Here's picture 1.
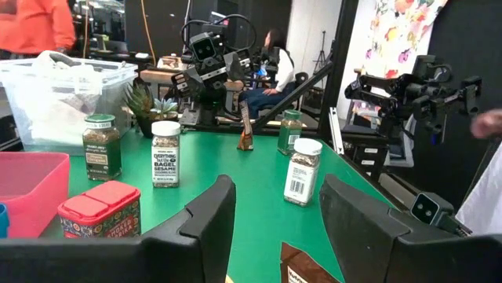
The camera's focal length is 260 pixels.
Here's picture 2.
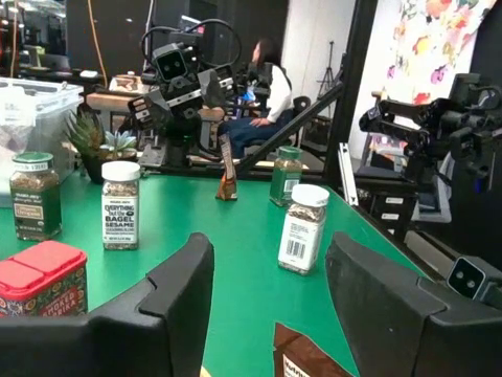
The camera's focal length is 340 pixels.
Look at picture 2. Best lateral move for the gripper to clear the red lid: right.
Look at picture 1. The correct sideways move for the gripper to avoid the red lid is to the right.
